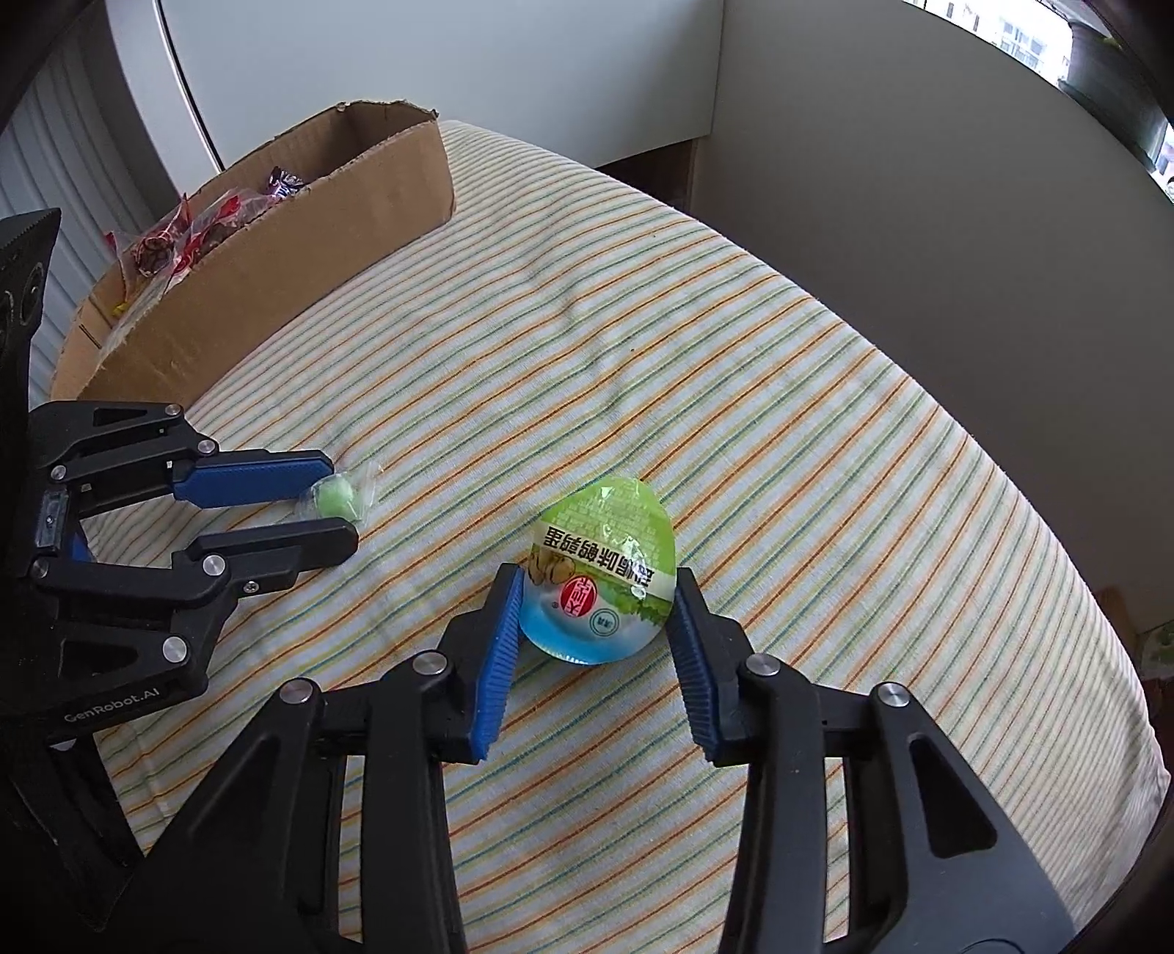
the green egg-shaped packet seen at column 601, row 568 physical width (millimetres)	38
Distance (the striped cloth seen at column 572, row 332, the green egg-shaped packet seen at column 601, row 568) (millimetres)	98
